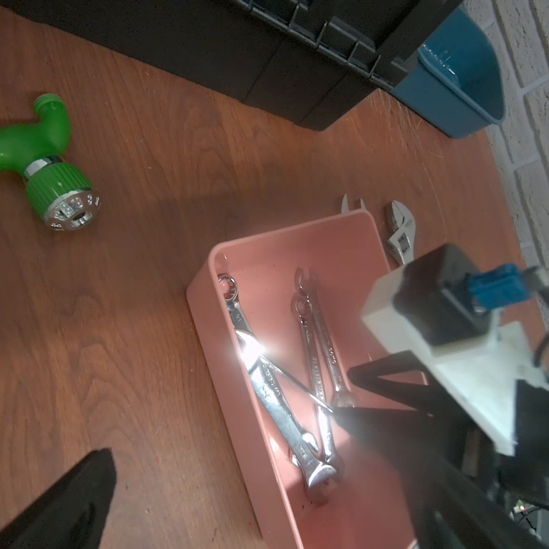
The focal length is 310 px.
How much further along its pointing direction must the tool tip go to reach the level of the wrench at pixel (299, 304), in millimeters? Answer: Close to 202 mm.
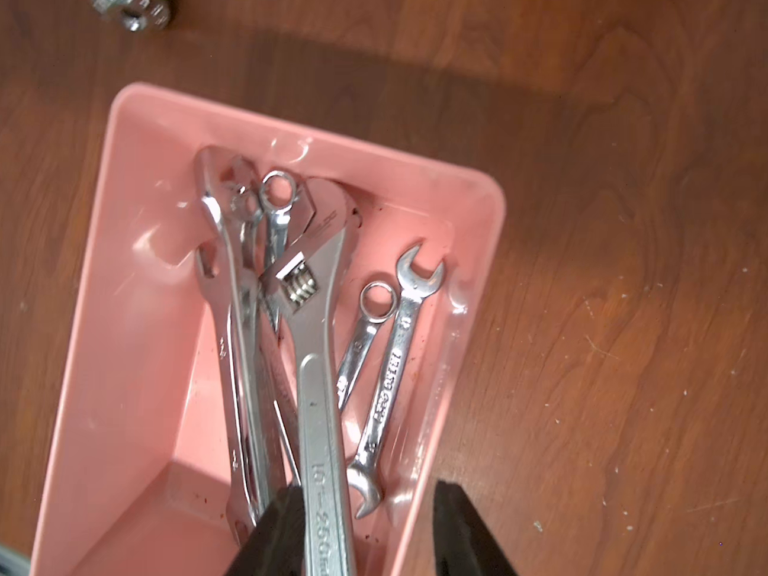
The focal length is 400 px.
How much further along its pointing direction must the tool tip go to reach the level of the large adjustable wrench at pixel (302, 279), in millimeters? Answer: Close to 119 mm.
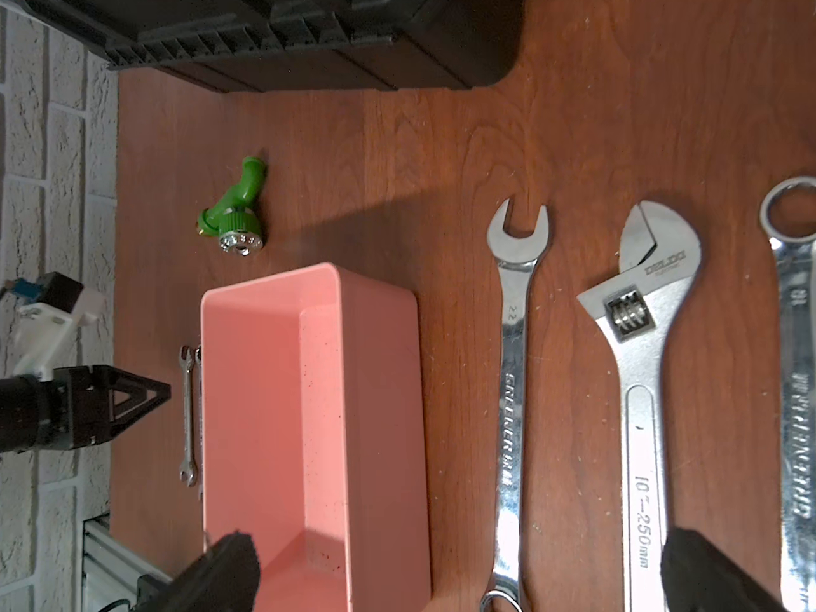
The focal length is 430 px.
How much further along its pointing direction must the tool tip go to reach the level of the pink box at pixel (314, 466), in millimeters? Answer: Close to 215 mm.
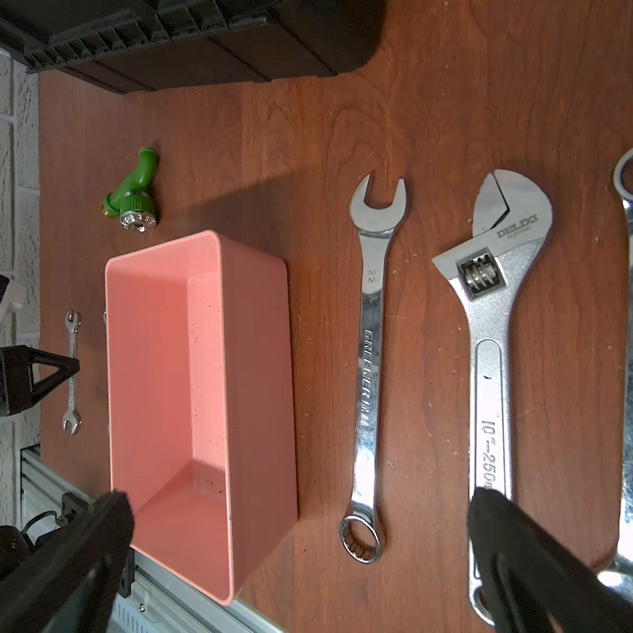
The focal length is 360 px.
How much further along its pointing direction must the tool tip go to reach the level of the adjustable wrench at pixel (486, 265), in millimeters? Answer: Close to 131 mm.
